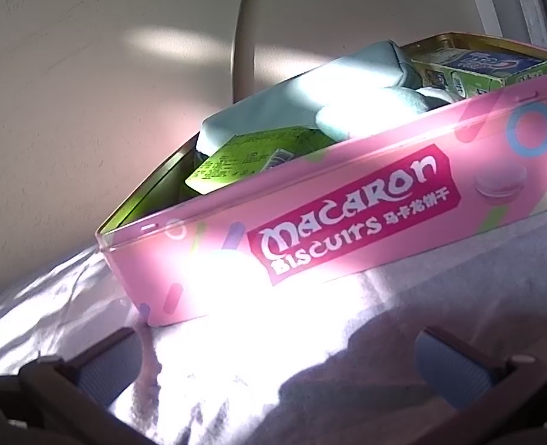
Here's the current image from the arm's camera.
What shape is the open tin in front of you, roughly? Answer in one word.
Rectangular

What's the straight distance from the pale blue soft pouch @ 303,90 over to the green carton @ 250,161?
About 0.108m

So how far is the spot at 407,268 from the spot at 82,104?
About 0.475m

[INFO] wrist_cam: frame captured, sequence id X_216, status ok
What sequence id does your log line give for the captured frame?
The sequence id in the log line is X_216.

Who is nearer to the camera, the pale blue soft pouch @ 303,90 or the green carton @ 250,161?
The green carton

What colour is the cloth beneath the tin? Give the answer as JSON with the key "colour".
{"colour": "white"}

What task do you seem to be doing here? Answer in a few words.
Reaching towards a tin of items

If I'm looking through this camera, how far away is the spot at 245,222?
About 0.225m

